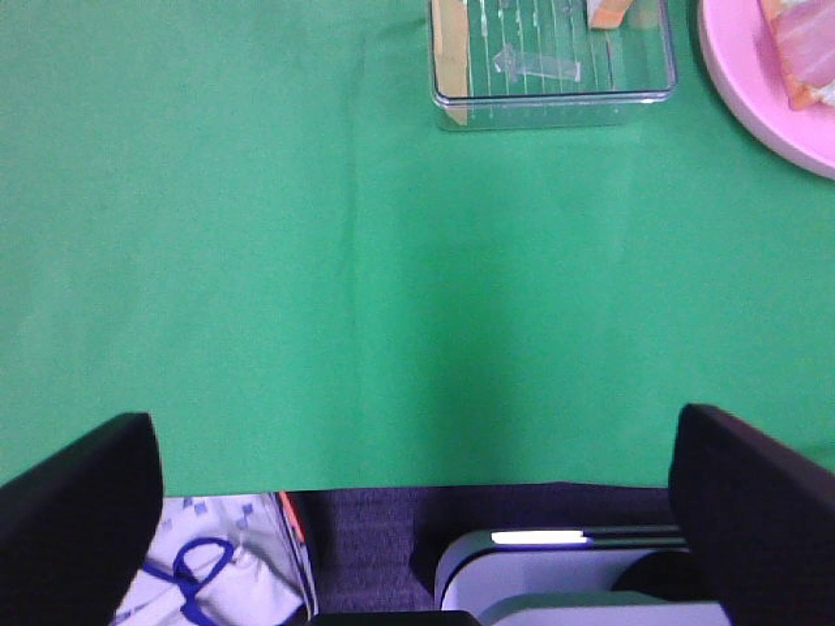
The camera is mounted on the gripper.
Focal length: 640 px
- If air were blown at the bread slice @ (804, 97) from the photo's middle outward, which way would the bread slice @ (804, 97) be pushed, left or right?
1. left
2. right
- 2. right
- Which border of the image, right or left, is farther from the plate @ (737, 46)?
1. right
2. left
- 2. left
